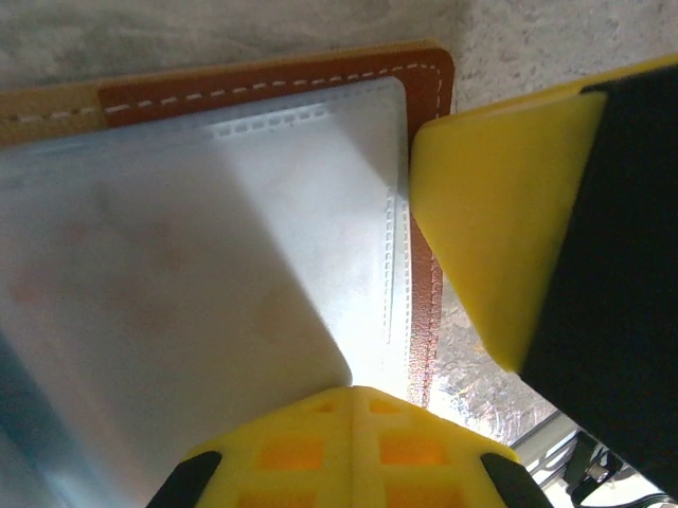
camera depth of the point at (545, 458) (centimetres)	23.4
sensor-to-point at (311, 276) distance (centimetres)	7.6
the point at (136, 115) z-depth (centimetres)	5.2
depth gap the point at (397, 333) vs the point at (575, 125) (centimetres)	5.4
Distance (the point at (575, 125), the point at (136, 115)) (centimetres)	5.1
depth reading for the point at (97, 430) (centimetres)	6.5
